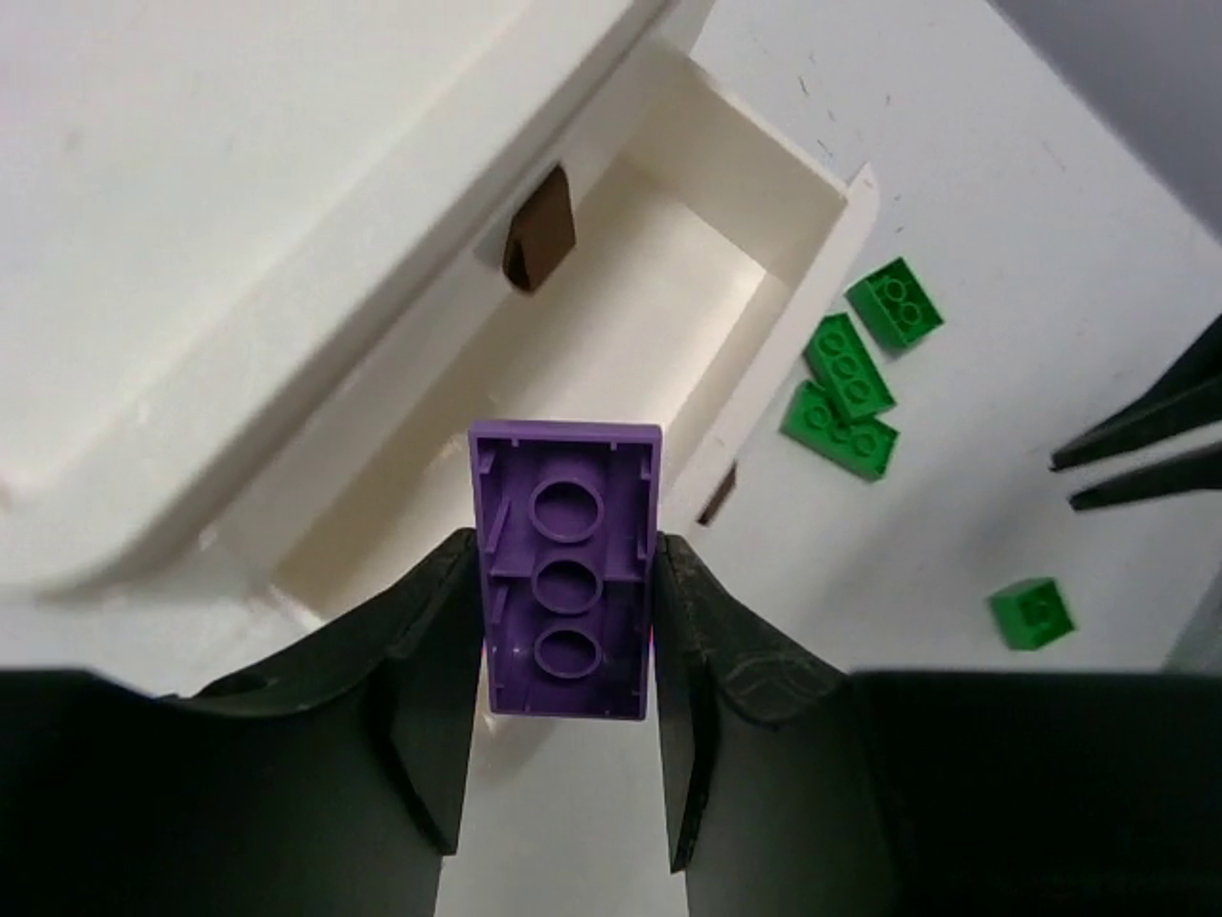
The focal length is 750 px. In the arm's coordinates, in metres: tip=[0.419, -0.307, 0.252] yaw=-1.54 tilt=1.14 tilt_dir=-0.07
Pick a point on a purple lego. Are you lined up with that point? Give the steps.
Purple lego: pixel (568, 570)
Where the gripper would land, going straight down: (569, 550)
Error right in the image ~ -0.001 m
Error up in the image ~ -0.005 m
Image right, in the arm's axes = (cos(yaw), sin(yaw)) = (cos(-1.54), sin(-1.54)) = (0.031, -1.000)
Image up, in the arm's axes = (-sin(yaw), cos(yaw)) = (1.000, 0.031)
Move = error right * image right + error up * image up = -0.001 * (0.031, -1.000) + (-0.005) * (1.000, 0.031) = (-0.005, 0.001) m
New position = tip + move = (0.419, -0.307) + (-0.005, 0.001) = (0.414, -0.306) m
Length of the move = sqrt((-0.005)**2 + 0.001**2) = 0.005 m
Lined up (within 0.02 m)? 0.005 < 0.02, so yes
